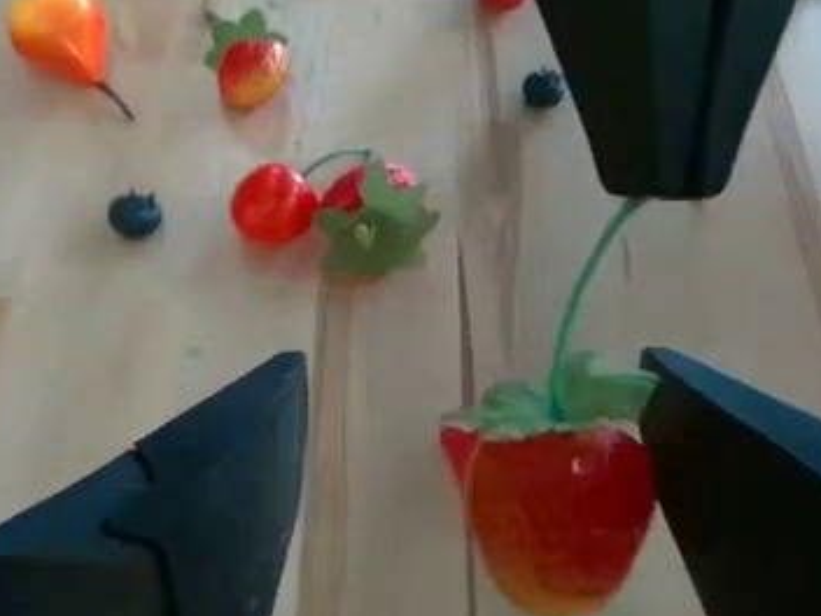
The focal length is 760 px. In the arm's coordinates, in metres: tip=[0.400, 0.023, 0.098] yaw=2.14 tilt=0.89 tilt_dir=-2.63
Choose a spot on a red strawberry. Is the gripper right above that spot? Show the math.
Red strawberry: pixel (551, 512)
Going straight down, the gripper lands at: (426, 537)
Gap right in the image: about 0.004 m
Gap up in the image: about -0.019 m, after correcting for the viewing angle (in raw pixels, the point is above the landing spot)
Image right, in the arm's axes = (cos(yaw), sin(yaw)) = (cos(2.14), sin(2.14)) = (-0.539, 0.842)
Image up, in the arm's axes = (-sin(yaw), cos(yaw)) = (-0.842, -0.539)
Move = gap right * image right + gap up * image up = 0.004 * (-0.539, 0.842) + (-0.019) * (-0.842, -0.539) = (0.014, 0.014) m
Target = tip + move = (0.400, 0.023) + (0.014, 0.014) = (0.414, 0.037) m
Length of the move = sqrt(0.014^2 + 0.014^2) = 0.01980 m
Lined up (within 0.02 m)? 0.01980 < 0.02, so yes
